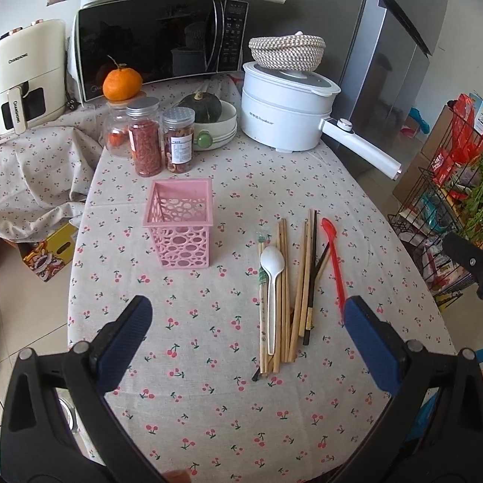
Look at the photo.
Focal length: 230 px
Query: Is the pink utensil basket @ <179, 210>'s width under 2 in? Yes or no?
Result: No
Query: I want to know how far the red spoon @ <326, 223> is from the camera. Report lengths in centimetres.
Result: ~38.2 cm
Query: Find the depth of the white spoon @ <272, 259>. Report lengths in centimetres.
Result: ~31.7 cm
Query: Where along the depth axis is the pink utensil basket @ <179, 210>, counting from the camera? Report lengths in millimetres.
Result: ~305 mm
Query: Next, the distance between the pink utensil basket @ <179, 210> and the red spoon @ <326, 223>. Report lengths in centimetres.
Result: ~24.4 cm
